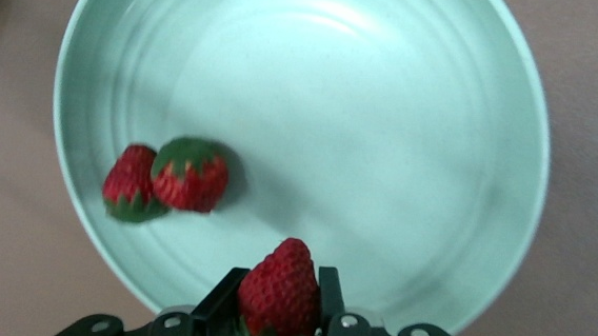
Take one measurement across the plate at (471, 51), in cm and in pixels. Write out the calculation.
True size: about 19.1 cm
Edges: (54, 84), (548, 128)
Size in pixels = sqrt((548 - 54)^2 + (128 - 84)^2) = 496 px
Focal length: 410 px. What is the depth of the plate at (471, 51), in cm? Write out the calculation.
Distance from the camera = focal length * true size / size in pixels = 410 * 19.1 / 496 = 15.8 cm
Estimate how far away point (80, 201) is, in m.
0.189
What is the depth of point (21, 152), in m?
0.222
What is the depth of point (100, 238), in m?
0.194
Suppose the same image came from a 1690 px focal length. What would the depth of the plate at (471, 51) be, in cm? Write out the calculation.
Distance from the camera = focal length * true size / size in pixels = 1690 * 19.1 / 496 = 65.1 cm
